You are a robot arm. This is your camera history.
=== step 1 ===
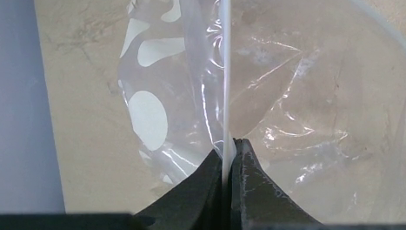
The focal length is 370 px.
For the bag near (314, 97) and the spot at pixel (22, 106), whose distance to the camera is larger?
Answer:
I'd go with the spot at pixel (22, 106).
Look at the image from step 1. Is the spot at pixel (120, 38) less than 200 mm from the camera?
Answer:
No.
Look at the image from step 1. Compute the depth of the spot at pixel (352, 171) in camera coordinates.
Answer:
Roughly 288 mm.
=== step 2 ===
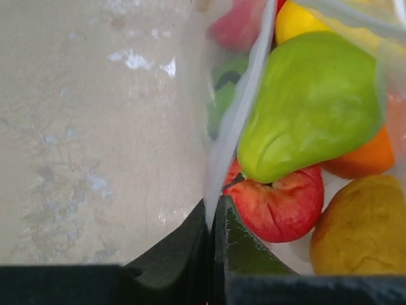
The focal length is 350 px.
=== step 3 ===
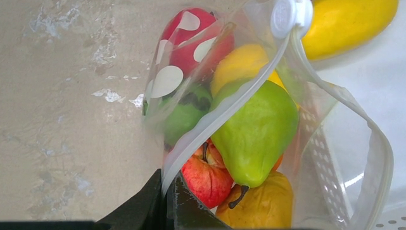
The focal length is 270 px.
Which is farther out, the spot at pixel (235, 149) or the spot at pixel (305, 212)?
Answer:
Farther: the spot at pixel (305, 212)
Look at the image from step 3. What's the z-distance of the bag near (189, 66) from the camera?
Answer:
271 mm.
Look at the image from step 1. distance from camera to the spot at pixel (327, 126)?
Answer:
It's about 289 mm away.
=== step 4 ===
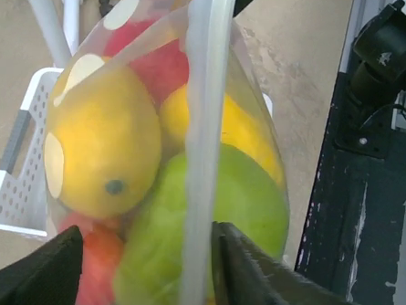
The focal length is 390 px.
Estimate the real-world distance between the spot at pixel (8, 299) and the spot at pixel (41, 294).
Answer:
~18 mm
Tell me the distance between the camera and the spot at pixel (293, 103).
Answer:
579 mm or so.
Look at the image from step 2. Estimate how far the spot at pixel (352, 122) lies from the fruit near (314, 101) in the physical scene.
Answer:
approx 23 mm
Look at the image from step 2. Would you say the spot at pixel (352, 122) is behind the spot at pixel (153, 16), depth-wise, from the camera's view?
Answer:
No.
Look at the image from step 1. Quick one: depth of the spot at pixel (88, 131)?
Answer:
453 mm.
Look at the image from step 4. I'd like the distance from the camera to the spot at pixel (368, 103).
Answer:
Looks like 547 mm.
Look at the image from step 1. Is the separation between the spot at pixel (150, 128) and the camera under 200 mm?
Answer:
No.
